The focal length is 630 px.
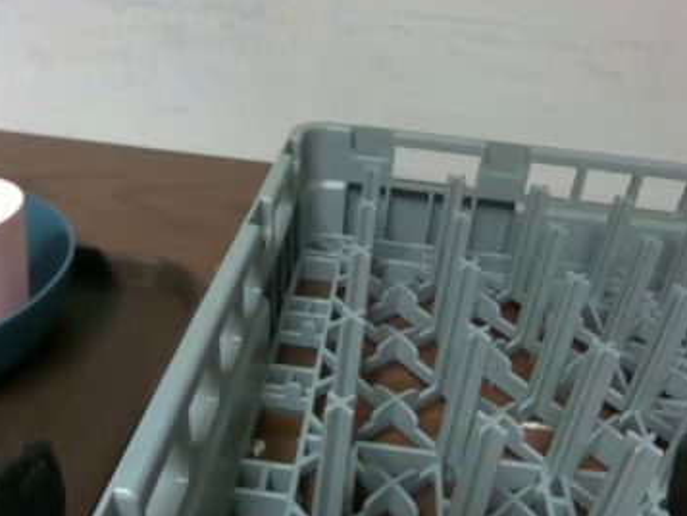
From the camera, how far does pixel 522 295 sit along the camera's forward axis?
1.443 ft

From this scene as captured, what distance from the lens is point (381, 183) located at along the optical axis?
1.433 feet

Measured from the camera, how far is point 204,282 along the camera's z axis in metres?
0.43

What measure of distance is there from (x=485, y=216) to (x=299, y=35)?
0.810 ft

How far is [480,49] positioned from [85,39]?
36.2 cm

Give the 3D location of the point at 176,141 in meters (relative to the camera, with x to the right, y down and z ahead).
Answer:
(-0.166, -0.116, 0.623)

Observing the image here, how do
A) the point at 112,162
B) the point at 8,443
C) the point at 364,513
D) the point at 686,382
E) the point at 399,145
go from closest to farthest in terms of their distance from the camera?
1. the point at 364,513
2. the point at 8,443
3. the point at 686,382
4. the point at 399,145
5. the point at 112,162

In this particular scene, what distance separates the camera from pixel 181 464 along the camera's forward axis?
0.698 feet

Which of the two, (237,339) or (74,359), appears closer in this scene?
(237,339)

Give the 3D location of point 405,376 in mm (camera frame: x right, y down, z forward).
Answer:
(35, 67, 354)

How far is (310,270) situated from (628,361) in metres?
0.21

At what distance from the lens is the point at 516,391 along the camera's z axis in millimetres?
350

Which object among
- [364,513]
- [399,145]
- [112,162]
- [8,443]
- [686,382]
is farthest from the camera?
[112,162]

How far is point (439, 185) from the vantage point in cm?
43.9

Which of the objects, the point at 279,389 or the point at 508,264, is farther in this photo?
the point at 508,264

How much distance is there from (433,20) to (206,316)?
1.309 feet

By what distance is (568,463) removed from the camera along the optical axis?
11.27 inches

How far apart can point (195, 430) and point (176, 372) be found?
3.5 centimetres

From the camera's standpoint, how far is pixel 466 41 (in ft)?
1.78

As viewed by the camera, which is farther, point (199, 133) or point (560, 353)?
point (199, 133)

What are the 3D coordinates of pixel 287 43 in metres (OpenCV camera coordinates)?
(-0.050, -0.193, 0.562)

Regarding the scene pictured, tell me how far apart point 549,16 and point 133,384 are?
438mm

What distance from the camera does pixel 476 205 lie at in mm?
444
